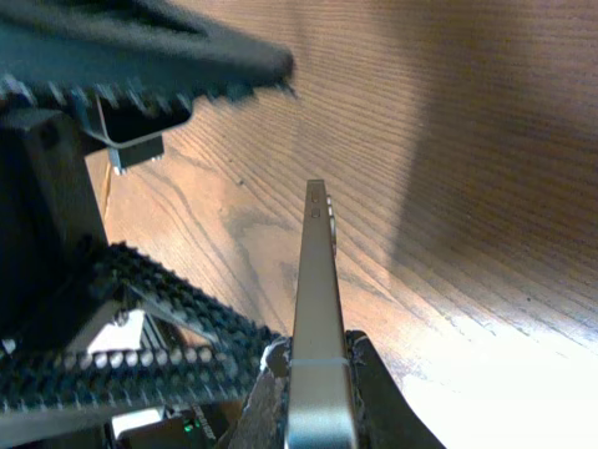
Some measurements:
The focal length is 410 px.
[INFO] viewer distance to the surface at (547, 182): 17 centimeters
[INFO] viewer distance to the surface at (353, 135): 26 centimeters
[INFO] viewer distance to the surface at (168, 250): 52 centimeters
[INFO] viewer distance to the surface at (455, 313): 20 centimeters
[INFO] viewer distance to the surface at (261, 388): 7 centimeters
